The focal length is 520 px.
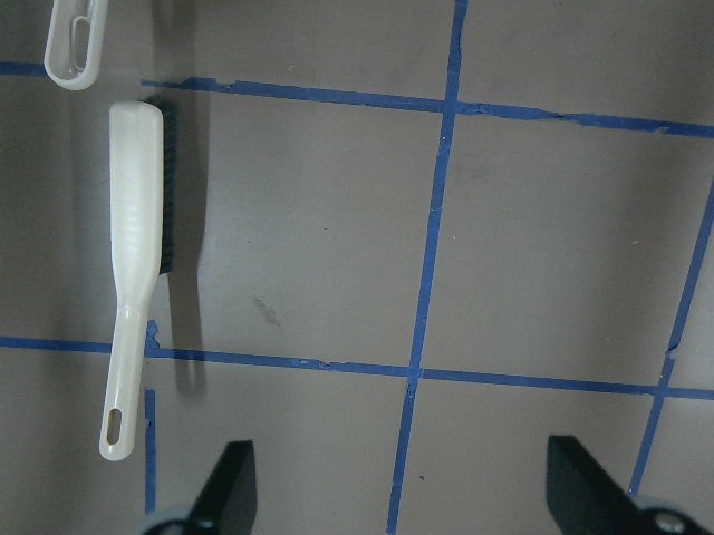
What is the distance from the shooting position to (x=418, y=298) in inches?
18.44

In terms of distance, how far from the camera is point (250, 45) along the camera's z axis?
41.1 centimetres

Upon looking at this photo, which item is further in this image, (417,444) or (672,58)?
(417,444)

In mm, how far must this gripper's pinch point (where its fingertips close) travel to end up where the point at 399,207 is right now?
307

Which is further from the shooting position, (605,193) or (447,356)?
(447,356)

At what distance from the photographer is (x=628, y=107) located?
42.6 centimetres

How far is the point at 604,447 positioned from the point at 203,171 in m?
0.46

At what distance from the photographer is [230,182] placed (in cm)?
44.0

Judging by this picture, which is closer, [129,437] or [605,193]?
[129,437]

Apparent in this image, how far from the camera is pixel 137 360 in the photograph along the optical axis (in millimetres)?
410

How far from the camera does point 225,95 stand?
1.380ft

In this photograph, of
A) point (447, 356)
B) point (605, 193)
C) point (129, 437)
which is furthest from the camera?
point (447, 356)

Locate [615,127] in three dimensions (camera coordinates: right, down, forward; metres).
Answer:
(0.212, -0.117, 0.430)

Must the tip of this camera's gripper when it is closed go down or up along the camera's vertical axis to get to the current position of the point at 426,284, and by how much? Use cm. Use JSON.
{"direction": "up", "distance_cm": 4.2}

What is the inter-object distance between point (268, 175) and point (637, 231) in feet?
1.06

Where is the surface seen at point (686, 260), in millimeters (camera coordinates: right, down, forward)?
(292, -7, 462)

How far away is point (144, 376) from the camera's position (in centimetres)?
48.7

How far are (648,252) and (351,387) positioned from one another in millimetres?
294

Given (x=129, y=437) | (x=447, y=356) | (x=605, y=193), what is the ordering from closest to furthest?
(x=129, y=437) < (x=605, y=193) < (x=447, y=356)

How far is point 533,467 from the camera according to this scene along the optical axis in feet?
1.70

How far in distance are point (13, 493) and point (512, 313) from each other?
525 millimetres

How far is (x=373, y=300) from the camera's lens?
46.9cm

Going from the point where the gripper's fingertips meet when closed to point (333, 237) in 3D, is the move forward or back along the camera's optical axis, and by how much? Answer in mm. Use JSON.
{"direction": "forward", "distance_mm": 293}

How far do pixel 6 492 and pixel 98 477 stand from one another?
3.89 inches

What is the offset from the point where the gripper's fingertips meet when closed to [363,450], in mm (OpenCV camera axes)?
(-8, 123, 350)

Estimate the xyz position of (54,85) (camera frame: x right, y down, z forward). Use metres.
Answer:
(-0.247, -0.148, 0.418)

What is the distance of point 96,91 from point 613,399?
53.6 cm
